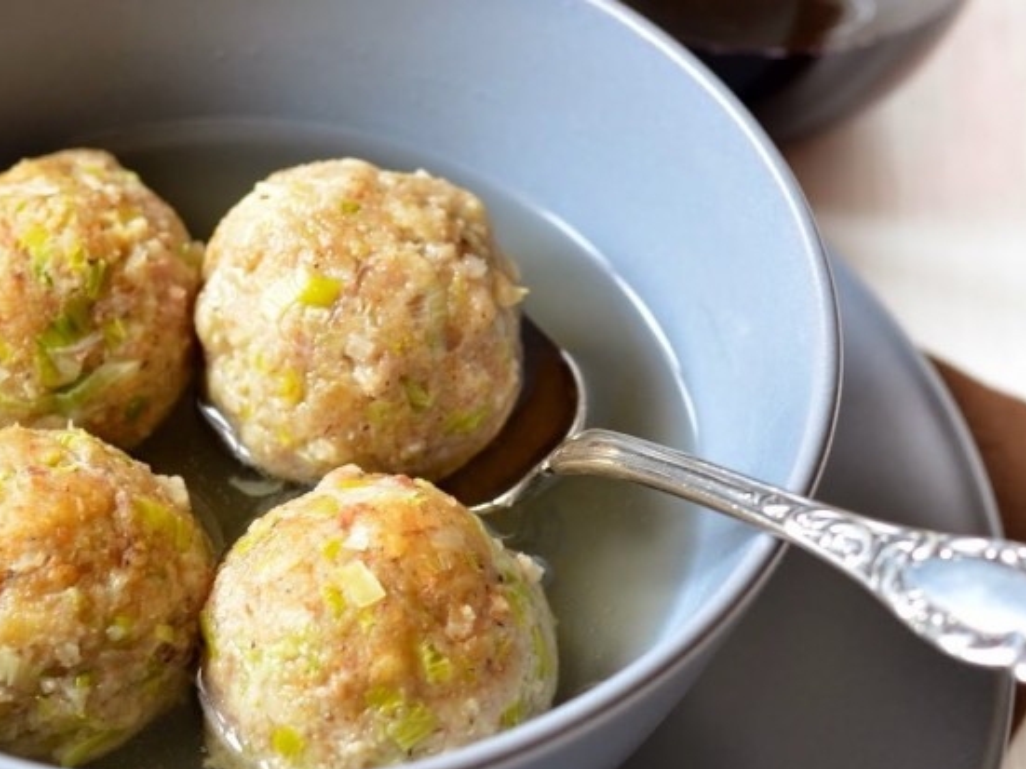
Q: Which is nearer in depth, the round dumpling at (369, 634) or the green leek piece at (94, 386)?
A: the round dumpling
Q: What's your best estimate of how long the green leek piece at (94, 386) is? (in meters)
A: 0.014 m
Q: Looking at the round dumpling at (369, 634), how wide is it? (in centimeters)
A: 4.9 cm
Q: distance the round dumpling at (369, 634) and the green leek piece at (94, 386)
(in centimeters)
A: 7.5 cm
